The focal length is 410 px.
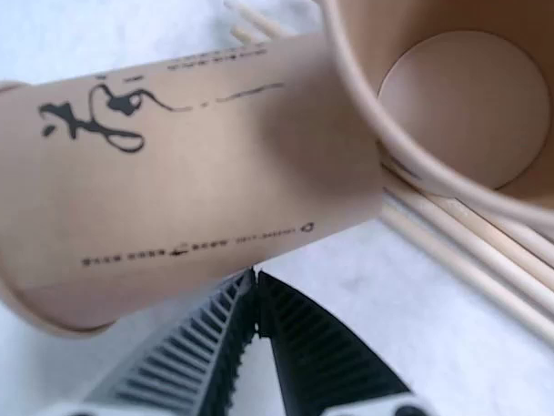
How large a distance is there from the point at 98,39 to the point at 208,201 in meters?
0.103

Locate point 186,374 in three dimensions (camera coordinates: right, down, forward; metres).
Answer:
(-0.020, 0.036, 0.091)

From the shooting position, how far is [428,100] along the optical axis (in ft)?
0.433

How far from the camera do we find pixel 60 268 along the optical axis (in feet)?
0.288

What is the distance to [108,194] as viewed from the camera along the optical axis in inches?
3.42

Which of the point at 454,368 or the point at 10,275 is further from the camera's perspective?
the point at 454,368

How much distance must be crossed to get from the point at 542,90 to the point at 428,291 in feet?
0.234

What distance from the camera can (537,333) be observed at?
0.125 meters

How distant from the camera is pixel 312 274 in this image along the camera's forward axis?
0.434ft

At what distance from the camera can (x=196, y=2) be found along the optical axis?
0.148 meters

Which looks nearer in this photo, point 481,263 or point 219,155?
point 219,155

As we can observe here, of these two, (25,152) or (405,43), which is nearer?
(25,152)

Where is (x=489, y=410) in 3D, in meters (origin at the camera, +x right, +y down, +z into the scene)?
(0.063, 0.060, 0.125)

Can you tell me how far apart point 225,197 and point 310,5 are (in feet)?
0.288

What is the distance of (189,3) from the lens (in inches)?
5.85

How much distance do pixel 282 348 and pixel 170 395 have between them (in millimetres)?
28

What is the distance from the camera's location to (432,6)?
4.79 inches

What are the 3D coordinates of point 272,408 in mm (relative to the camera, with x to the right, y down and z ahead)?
(-1, 63, 132)

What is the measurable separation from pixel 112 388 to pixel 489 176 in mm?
118

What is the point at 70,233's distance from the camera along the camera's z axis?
3.41 inches

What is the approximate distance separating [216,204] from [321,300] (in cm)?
5.9
